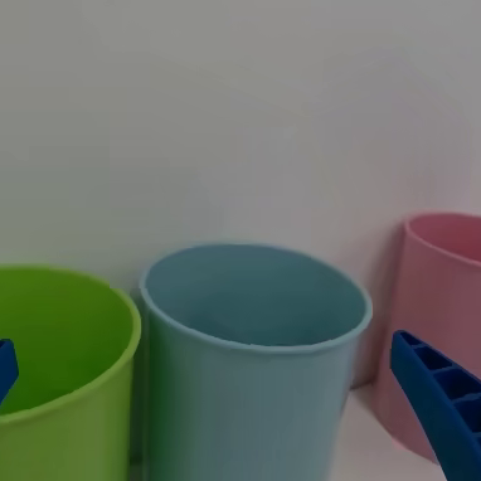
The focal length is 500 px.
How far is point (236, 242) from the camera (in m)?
0.435
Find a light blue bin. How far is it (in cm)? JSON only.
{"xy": [247, 379], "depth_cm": 29.6}
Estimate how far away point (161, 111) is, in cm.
38.6
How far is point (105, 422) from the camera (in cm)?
26.6
